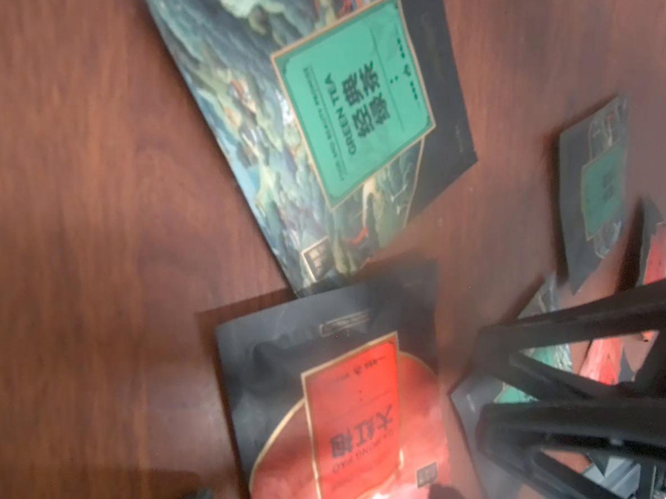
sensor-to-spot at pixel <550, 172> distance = 18.5cm
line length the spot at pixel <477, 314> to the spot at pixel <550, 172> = 7.8cm
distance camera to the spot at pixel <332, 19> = 10.4cm
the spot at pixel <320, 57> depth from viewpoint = 10.2cm
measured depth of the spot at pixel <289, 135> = 9.8cm
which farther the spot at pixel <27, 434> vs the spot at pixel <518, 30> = the spot at pixel <518, 30>
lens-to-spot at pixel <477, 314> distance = 15.9cm
